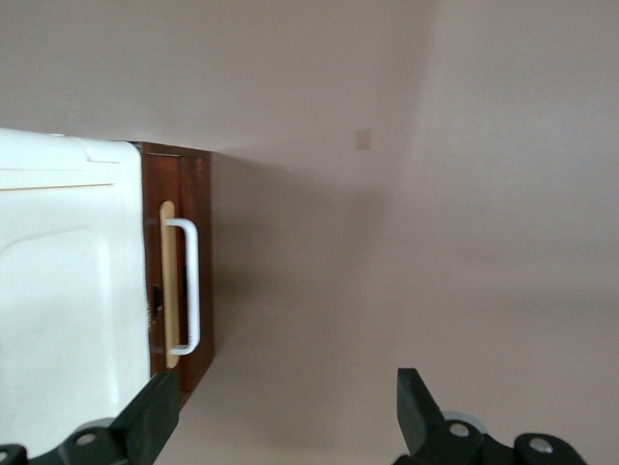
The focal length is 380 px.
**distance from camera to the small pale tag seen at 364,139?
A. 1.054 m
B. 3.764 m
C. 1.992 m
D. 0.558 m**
D. 0.558 m

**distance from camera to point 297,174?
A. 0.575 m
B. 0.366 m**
A. 0.575 m

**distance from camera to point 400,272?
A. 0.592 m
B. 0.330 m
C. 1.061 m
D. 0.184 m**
A. 0.592 m

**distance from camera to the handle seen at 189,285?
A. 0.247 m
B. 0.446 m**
B. 0.446 m

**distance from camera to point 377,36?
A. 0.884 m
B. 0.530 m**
B. 0.530 m

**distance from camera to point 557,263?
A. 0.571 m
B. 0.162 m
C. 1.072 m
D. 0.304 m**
A. 0.571 m

